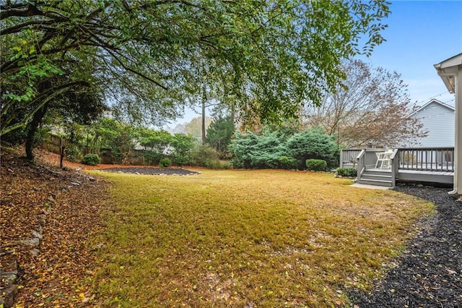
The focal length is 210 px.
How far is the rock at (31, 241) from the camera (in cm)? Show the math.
Edges: (22, 243), (39, 240)
True span ~ 20.5 cm
Span in the image = sqrt((39 - 22)**2 + (243 - 240)**2) = 17 px
Distance = focal length * true span / span in the image = 210 * 20.5 / 17 = 253.2 cm
